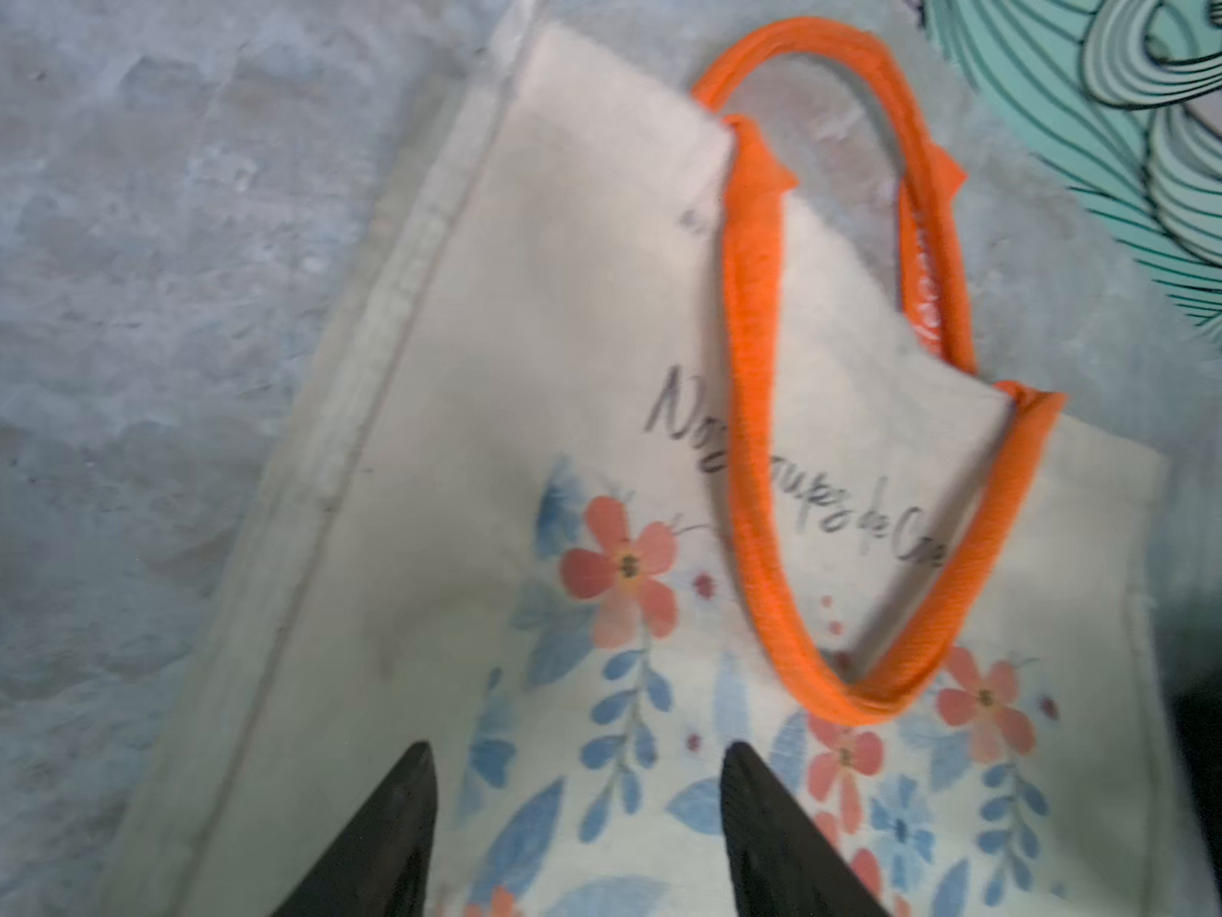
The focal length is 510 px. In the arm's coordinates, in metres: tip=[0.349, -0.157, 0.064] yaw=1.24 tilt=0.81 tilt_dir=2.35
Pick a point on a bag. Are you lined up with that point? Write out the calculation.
Bag: at (524, 622)
Where the gripper would land, going straight down: (508, 709)
Error right in the picture: about 0.004 m
Error up in the picture: about 0.020 m
Picture right, in the arm's axes = (cos(yaw), sin(yaw)) = (cos(1.24), sin(1.24)) = (0.325, 0.946)
Picture up, in the arm's axes = (-sin(yaw), cos(yaw)) = (-0.946, 0.325)
Move = error right * picture right + error up * picture up = 0.004 * (0.325, 0.946) + 0.020 * (-0.946, 0.325) = (-0.018, 0.010) m
New position = tip + move = (0.349, -0.157) + (-0.018, 0.010) = (0.331, -0.147) m
Length of the move = sqrt((-0.018)^2 + 0.010^2) = 0.021 m
Lined up (within 0.02 m)? 0.021 >= 0.02, so no
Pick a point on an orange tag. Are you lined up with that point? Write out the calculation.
Orange tag: at (921, 291)
Where the gripper would land, going straight down: (508, 709)
Error right in the picture: about 0.212 m
Error up in the picture: about 0.168 m
Picture right, in the arm's axes = (cos(yaw), sin(yaw)) = (cos(1.24), sin(1.24)) = (0.325, 0.946)
Picture up, in the arm's axes = (-sin(yaw), cos(yaw)) = (-0.946, 0.325)
Move = error right * picture right + error up * picture up = 0.212 * (0.325, 0.946) + 0.168 * (-0.946, 0.325) = (-0.090, 0.255) m
New position = tip + move = (0.349, -0.157) + (-0.090, 0.255) = (0.259, 0.098) m
Length of the move = sqrt((-0.090)^2 + 0.255^2) = 0.270 m
Lined up (within 0.02 m)? 0.270 >= 0.02, so no
